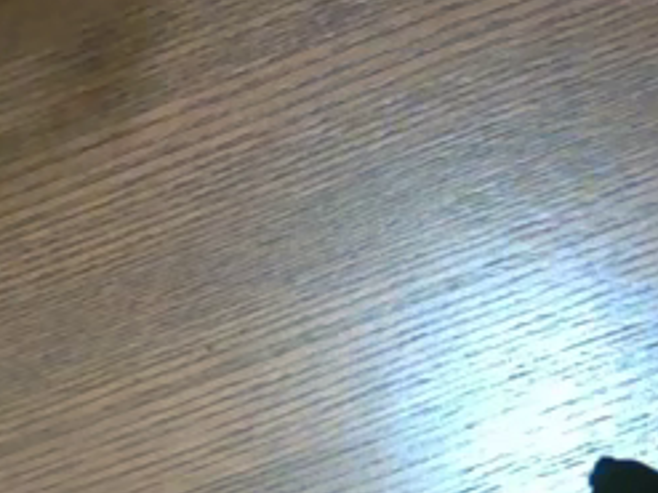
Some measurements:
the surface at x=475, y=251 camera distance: 18.7 cm
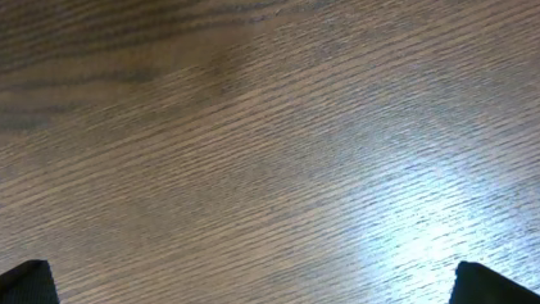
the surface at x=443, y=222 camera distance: 18.9 cm
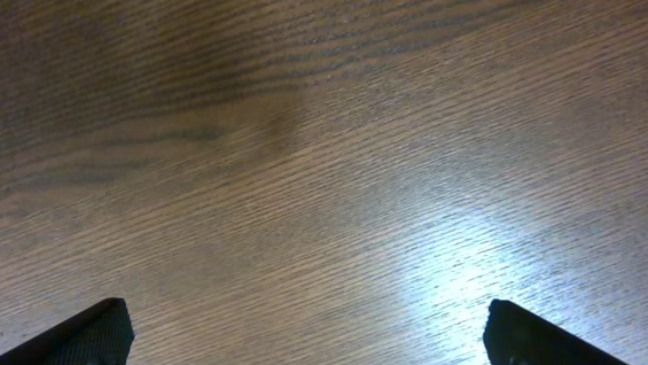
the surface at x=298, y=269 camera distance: 18.1 cm
